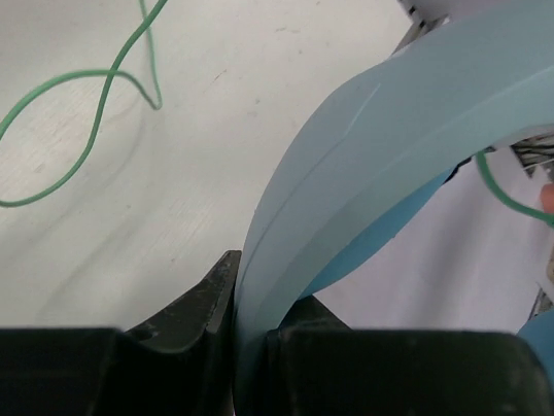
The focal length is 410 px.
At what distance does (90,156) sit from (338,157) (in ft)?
1.11

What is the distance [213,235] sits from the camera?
16.40 inches

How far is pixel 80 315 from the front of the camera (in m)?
0.34

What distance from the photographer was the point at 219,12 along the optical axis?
453mm

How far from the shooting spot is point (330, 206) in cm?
7.0

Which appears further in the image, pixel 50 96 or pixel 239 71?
pixel 239 71

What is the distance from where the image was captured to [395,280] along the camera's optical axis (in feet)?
1.84

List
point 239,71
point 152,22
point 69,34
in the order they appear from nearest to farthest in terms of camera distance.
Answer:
1. point 69,34
2. point 152,22
3. point 239,71

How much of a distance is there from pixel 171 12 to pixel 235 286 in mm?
402

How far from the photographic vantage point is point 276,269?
2.99 inches

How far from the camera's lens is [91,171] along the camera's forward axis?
358 millimetres

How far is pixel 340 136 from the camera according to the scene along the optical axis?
0.08 metres

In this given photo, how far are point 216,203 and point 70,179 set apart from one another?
0.459ft

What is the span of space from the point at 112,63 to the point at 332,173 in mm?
371

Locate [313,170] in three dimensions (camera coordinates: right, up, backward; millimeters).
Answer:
(7, 7, -79)

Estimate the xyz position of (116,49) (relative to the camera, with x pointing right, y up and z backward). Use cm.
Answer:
(-15.3, 15.1, -38.4)

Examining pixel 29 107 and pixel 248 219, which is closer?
pixel 29 107
